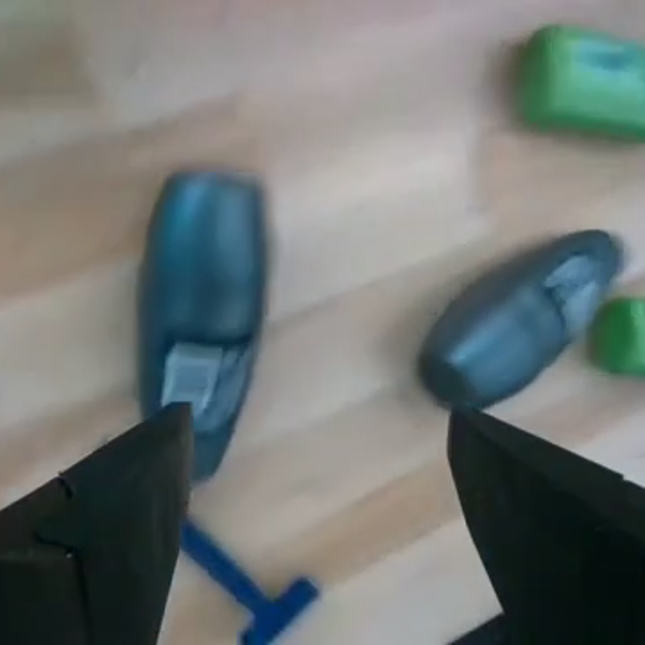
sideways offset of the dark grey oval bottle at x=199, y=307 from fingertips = 3.3cm left
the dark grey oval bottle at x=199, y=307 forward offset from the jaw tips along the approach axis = 8.1cm
